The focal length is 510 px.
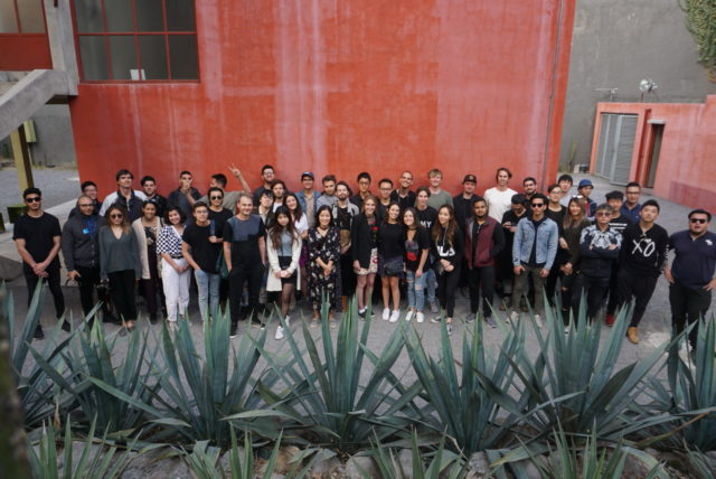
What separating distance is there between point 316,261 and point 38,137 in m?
20.0

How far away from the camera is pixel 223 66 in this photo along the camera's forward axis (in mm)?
7316

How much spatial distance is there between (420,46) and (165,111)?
12.5 ft

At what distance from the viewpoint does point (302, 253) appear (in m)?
6.24

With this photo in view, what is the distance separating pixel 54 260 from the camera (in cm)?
588

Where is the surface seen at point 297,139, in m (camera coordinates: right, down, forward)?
(-0.90, -1.48, 7.53)

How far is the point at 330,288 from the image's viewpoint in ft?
20.2

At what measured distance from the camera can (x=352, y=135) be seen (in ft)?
24.6

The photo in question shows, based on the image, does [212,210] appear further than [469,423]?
Yes

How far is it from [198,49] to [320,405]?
5.90 meters

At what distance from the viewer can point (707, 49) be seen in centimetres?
1593

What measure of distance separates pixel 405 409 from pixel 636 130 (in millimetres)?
16012

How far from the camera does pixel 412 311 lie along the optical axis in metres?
6.12

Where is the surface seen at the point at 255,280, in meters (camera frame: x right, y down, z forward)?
(-1.20, 0.48, 5.97)

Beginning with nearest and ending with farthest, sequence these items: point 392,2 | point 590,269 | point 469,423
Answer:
point 469,423, point 590,269, point 392,2

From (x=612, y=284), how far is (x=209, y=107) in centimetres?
592

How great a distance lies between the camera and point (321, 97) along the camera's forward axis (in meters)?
7.39

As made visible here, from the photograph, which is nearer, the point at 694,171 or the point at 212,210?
the point at 212,210

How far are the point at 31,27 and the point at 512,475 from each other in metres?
8.96

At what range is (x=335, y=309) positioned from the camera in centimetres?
648

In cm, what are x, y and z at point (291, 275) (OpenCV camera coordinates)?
(-79, 43, 604)

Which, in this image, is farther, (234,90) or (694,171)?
(694,171)

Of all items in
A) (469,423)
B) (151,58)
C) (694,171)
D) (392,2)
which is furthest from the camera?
(694,171)
